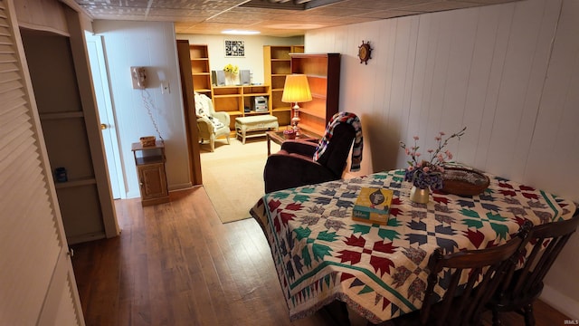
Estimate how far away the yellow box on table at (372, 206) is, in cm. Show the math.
Opposite edges: (354, 202), (390, 208)
Physical size ≈ 19.3 cm
Size in the image = √((390 - 354)² + (208 - 202)²) = 36 px
Focal length ≈ 330 px
Distance from the camera = focal length · physical size / size in the image = 330 · 19.3 / 36 = 176.9 cm
